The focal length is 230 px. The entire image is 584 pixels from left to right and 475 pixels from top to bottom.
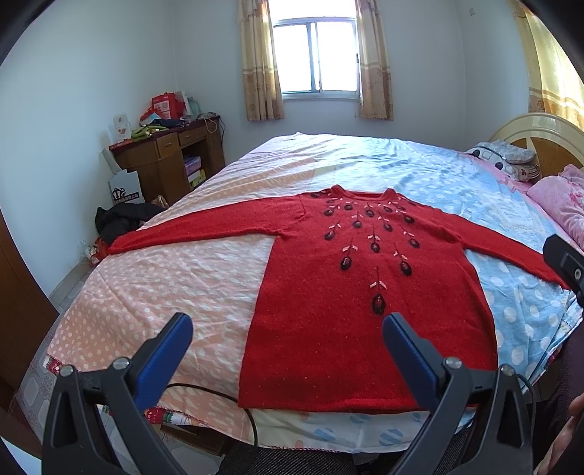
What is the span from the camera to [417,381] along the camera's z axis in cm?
6.6

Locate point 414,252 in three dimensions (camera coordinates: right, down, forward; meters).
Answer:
(0.205, 0.023, 0.341)

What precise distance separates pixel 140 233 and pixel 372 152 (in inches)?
38.69

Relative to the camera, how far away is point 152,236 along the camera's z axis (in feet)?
1.378

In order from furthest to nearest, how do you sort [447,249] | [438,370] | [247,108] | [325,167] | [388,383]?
1. [247,108]
2. [325,167]
3. [447,249]
4. [388,383]
5. [438,370]

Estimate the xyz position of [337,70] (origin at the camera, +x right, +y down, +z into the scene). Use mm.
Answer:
(485, -1763, 1894)

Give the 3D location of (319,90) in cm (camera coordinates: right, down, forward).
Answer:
(30.1, -155.9, 204.3)

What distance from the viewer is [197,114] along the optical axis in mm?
2123

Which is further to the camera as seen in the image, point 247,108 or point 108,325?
point 247,108

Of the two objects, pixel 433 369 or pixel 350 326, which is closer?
pixel 433 369

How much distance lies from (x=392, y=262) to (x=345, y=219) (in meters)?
0.148

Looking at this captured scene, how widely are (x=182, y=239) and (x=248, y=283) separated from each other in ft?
0.593

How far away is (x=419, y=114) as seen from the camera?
1.843m

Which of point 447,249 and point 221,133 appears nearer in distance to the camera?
point 447,249

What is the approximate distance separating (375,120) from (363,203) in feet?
6.616

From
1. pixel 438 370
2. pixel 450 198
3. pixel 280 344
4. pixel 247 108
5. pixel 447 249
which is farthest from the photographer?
pixel 247 108

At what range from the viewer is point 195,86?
2.054m

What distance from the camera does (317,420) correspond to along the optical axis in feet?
0.635

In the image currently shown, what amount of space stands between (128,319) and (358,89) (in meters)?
2.531

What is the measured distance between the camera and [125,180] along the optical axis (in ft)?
4.863

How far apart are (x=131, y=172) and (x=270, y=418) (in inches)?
77.38

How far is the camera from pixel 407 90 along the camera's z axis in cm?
174.8

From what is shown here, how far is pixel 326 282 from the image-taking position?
0.309 m
